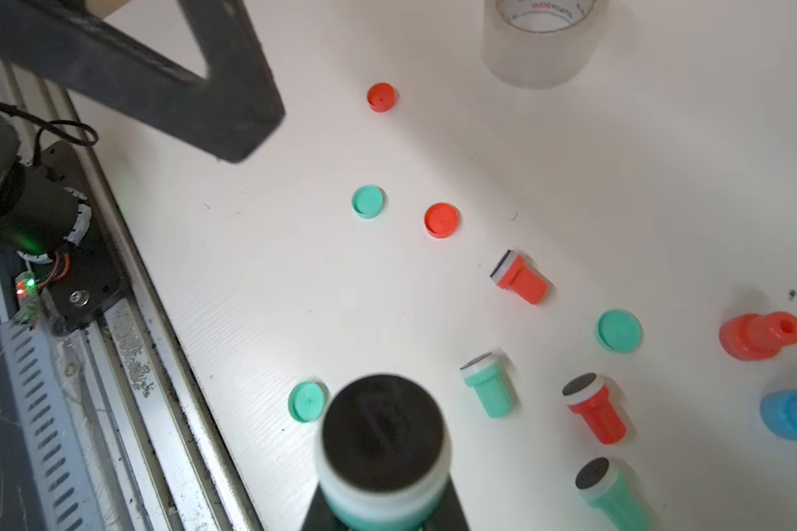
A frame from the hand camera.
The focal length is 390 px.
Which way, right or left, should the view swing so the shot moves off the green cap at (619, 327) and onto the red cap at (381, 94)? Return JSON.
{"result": "left"}
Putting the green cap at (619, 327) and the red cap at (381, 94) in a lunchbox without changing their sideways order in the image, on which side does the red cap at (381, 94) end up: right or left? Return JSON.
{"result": "left"}
